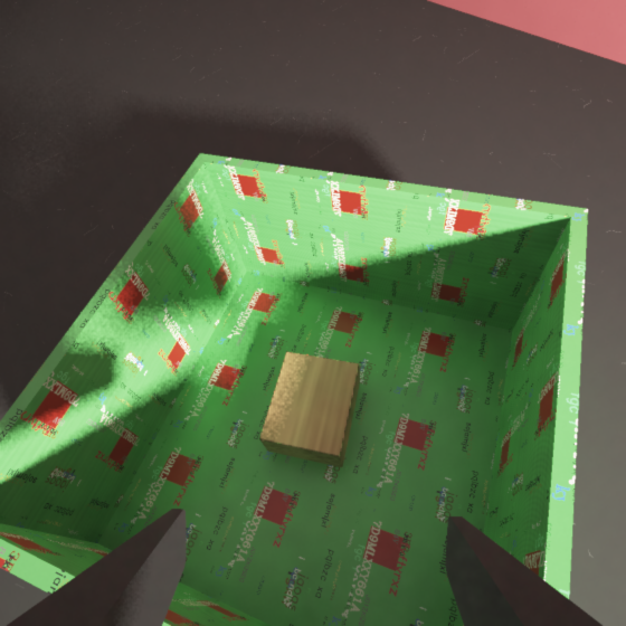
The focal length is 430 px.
Along the viewing direction, how far away is the bin at 208,363?
Approx. 9.3in
Along the viewing direction, how far away is the spot at pixel 227,468?
Approx. 8.1in
Along the viewing direction, how far away is the block at 312,408?
Approx. 7.7in
Along the viewing direction, how far away is the spot at pixel 596,202?
Approx. 10.7in
Along the viewing direction, how far away is the spot at pixel 66,380?
Approx. 6.1in
Along the viewing direction, how far away is the spot at pixel 534,204?
Approx. 6.5in
What's the distance to the spot at pixel 24,62 from the camera position?
Approx. 18.9in
